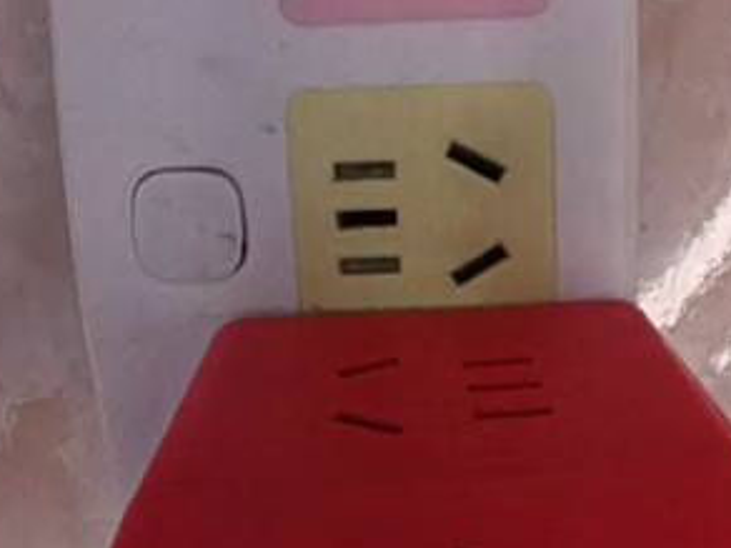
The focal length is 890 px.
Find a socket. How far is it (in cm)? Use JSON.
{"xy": [424, 183], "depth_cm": 11.3}
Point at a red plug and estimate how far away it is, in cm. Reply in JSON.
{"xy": [419, 531], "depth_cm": 6.4}
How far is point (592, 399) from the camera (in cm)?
8.6
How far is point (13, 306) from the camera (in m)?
0.147
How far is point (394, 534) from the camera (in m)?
0.064
